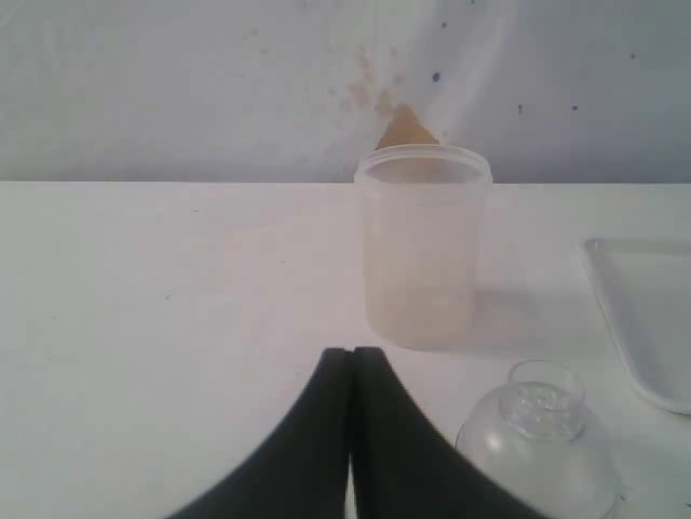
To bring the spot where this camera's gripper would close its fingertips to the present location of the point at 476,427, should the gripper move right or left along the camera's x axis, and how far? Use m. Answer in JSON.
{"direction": "right", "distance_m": 0.073}

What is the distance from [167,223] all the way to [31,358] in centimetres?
23.9

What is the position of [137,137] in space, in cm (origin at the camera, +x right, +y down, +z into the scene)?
(-29.8, -14.1, 77.3)

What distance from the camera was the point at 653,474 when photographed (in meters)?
0.307

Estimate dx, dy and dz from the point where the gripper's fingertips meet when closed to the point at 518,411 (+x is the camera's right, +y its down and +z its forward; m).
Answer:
(0.089, 0.059, 0.158)

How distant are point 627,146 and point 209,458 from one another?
0.662 meters

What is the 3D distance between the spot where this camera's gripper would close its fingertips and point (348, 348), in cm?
30.1

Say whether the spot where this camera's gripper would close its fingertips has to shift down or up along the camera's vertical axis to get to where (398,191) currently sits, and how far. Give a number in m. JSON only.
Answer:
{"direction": "up", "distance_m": 0.060}

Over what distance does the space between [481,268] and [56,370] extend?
1.227 feet

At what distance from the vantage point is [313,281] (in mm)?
508

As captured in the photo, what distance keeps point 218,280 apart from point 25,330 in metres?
0.164

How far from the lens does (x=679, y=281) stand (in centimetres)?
47.7

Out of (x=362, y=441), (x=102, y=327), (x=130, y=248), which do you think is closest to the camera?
(x=362, y=441)

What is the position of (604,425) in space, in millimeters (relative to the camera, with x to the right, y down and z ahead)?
(165, 120, 340)

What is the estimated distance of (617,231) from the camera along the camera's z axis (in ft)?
1.869

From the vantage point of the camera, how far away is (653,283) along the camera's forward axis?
0.477 m

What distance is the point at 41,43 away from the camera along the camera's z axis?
2.344 feet

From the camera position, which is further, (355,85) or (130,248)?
(355,85)

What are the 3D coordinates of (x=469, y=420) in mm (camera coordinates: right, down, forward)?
(76, 111, 323)

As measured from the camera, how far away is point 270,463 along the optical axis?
0.235 feet

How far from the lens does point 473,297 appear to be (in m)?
0.446

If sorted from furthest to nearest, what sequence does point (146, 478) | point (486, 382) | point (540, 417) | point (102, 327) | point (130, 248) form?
point (130, 248), point (102, 327), point (486, 382), point (146, 478), point (540, 417)

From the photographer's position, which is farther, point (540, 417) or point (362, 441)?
point (540, 417)

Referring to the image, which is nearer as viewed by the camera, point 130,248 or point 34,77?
point 130,248

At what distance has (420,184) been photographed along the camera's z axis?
0.396m

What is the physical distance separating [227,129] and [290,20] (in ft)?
0.575

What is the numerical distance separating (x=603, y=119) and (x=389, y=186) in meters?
0.491
